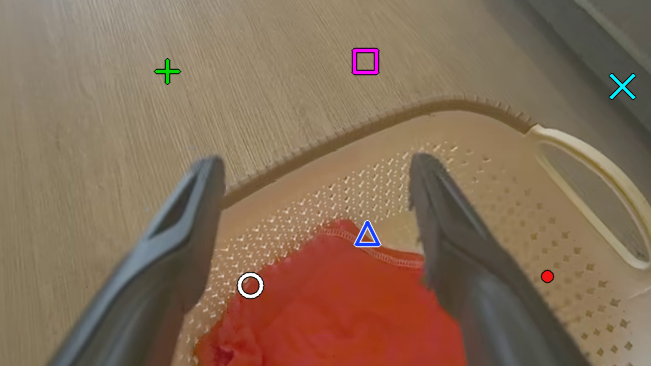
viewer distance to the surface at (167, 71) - 52.3 centimetres.
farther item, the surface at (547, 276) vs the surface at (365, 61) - The surface at (365, 61).
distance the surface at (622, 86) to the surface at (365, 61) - 25.5 centimetres.
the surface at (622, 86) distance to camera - 42.0 centimetres.
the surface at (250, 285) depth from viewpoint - 37.4 centimetres.
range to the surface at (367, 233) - 42.1 centimetres.
